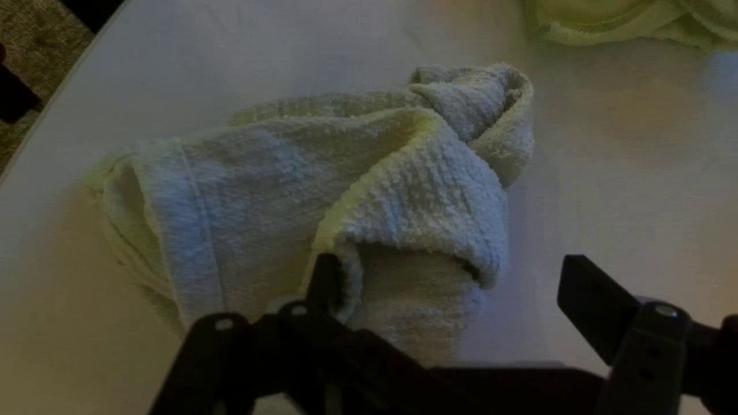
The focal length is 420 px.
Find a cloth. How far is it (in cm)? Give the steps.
Position in the image: (259, 201)
Edge pixels: (143, 284), (505, 198)
Apparent size = sqrt((505 - 143)^2 + (284 - 198)^2) = 372 px
Physical size ≈ 15.2 cm
Depth = focal length * physical size / apparent size = 420 * 15.2 / 372 = 17.2 cm
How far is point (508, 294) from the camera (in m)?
0.22
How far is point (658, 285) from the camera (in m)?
0.23
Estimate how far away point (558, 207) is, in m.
0.23
